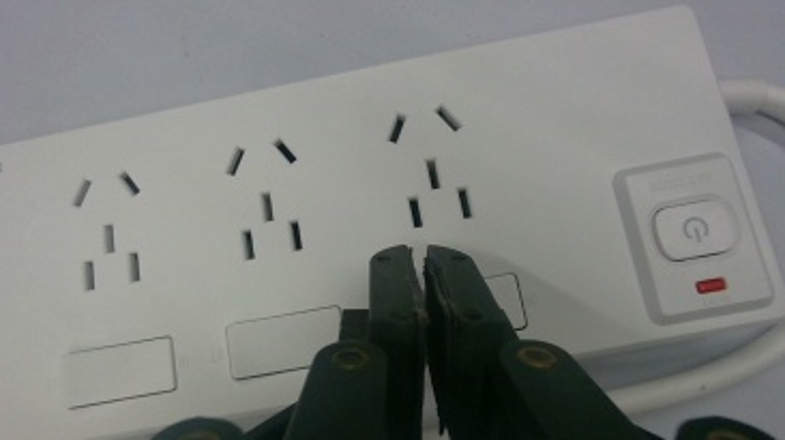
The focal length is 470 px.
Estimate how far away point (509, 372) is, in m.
0.061
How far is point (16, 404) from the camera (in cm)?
12.0
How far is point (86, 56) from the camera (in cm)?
16.3
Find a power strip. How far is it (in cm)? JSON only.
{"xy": [164, 237], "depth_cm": 12.4}
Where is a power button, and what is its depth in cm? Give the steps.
Position in the image: (698, 224)
Opposite edges: (658, 237), (734, 222)
Size in the image = sqrt((734 - 658)**2 + (237 - 222)**2) = 77 px
True size ~ 1.8 cm
Depth = focal length * true size / size in the image = 470 * 1.8 / 77 = 11.0 cm
